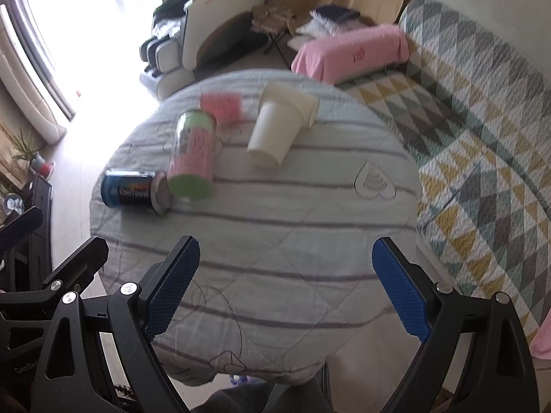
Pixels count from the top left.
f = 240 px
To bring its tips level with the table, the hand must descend 6.4 inches.
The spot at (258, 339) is 0.0 inches above the table.
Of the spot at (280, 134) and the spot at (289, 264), the spot at (289, 264) is lower.
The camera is 11.4 inches above the table.
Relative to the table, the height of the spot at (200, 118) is 2.1 inches.
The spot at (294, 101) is 2.4 inches above the table.
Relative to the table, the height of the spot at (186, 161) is 2.3 inches.
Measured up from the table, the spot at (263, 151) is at 1.7 inches.
